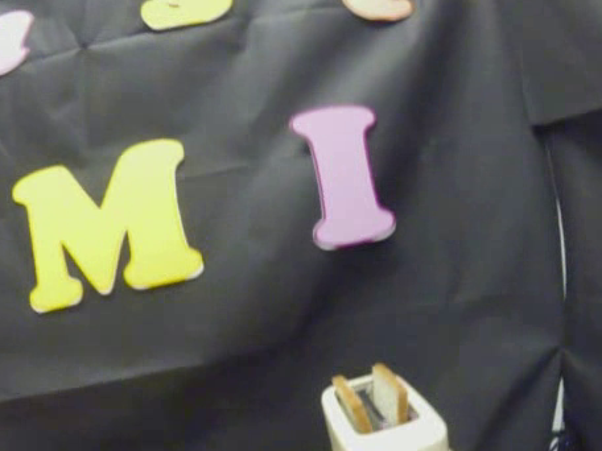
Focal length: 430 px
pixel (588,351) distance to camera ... 76 cm.
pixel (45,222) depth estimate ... 73 cm.
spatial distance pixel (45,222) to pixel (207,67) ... 47 cm.
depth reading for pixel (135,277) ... 76 cm.
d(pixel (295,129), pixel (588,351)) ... 83 cm.
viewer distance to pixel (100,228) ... 76 cm.
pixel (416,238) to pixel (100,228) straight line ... 62 cm.
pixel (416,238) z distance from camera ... 84 cm.
